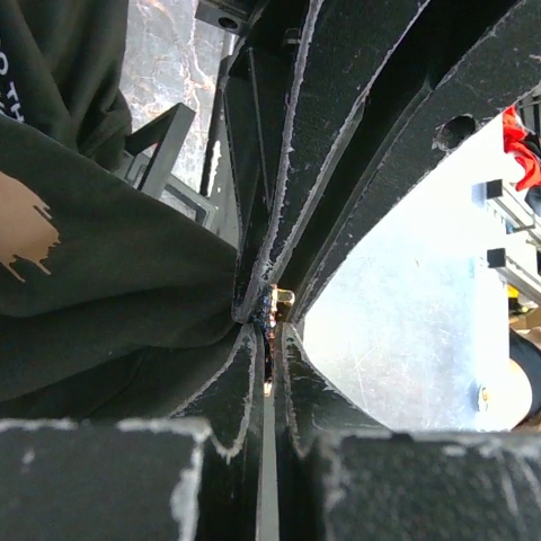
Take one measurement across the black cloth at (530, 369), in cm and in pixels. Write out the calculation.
Real span: about 15.5 cm
Endpoints: (523, 338), (540, 410)
Span in pixels = sqrt((540 - 523)^2 + (410 - 338)^2) = 74 px
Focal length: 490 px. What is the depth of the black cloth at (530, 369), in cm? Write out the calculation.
Distance from the camera = focal length * real span / span in pixels = 490 * 15.5 / 74 = 102.6 cm
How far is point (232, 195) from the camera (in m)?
0.372
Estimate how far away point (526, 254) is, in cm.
84.1
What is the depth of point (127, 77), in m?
0.317
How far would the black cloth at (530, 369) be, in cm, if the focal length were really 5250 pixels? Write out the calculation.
Distance from the camera = focal length * real span / span in pixels = 5250 * 15.5 / 74 = 1099.7 cm
